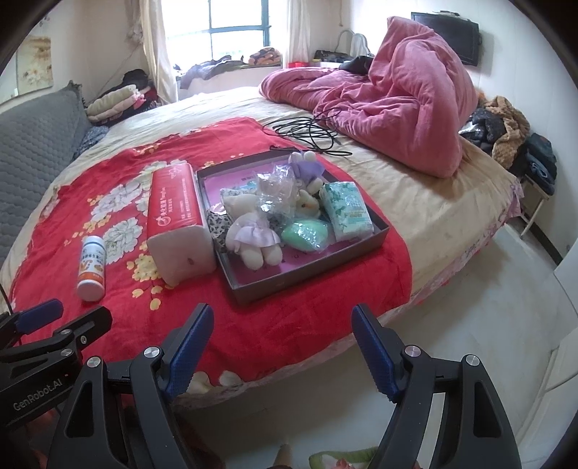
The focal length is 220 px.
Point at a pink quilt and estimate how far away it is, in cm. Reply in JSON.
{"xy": [401, 108], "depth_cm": 41.3}
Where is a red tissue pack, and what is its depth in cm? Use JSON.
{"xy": [179, 220], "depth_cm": 23.4}
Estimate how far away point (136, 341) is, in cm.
20.4
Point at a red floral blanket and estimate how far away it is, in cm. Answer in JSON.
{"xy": [119, 202], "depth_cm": 42.3}
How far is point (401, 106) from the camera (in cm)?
41.3
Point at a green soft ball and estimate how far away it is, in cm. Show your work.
Pixel: (307, 234)
Edge pixels: (281, 237), (333, 235)
Apparent span = sqrt((333 - 281)^2 + (237 - 235)^2) = 52 px
Physical span ≈ 6.9 cm
Distance from the camera = focal length * physical span / apparent span = 220 * 6.9 / 52 = 29.2 cm
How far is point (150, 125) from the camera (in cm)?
95.6
